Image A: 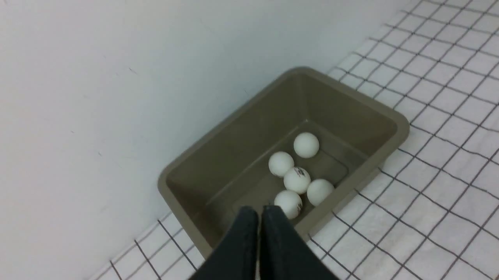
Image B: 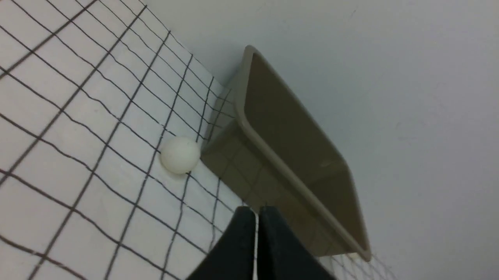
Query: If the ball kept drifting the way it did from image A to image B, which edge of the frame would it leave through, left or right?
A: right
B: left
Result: B
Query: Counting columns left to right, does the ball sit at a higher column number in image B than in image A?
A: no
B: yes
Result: A
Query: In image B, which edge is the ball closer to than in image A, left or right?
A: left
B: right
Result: A
